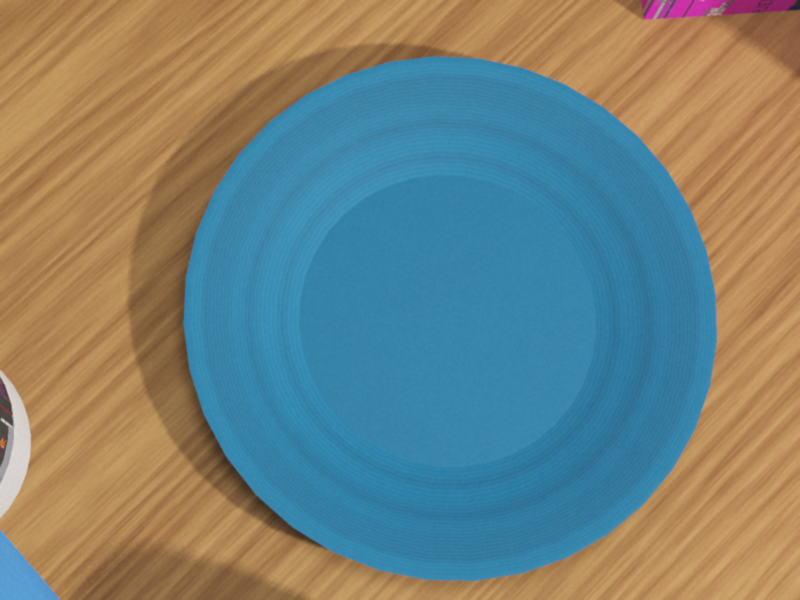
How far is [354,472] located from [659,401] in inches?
5.08

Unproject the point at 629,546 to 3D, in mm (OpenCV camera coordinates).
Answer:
(95, 102, 645)

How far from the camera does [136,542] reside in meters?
0.631

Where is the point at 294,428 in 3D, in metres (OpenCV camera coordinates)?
(-0.043, 0.052, 0.635)

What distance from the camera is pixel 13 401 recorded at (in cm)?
61.0

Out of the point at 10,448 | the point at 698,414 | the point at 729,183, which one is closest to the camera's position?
the point at 10,448

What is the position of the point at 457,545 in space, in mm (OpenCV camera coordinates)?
(23, 98, 623)

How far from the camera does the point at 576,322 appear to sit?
0.660 metres

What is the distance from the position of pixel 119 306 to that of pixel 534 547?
0.651 feet

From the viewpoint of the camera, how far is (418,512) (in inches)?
24.82

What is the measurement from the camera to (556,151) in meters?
0.667

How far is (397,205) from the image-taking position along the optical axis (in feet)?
2.184

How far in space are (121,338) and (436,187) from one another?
5.82 inches

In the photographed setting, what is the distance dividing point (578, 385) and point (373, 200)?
0.384 feet

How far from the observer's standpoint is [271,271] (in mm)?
650

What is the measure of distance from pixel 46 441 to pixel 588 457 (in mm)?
222

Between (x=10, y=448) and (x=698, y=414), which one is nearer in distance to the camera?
(x=10, y=448)

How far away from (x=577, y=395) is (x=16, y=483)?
0.761ft

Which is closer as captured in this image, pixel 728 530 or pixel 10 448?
pixel 10 448

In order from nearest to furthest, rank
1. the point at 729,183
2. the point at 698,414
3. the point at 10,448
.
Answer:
the point at 10,448 → the point at 698,414 → the point at 729,183

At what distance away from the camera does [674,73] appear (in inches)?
27.25

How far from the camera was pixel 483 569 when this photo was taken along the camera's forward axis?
617mm

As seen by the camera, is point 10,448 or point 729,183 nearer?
point 10,448
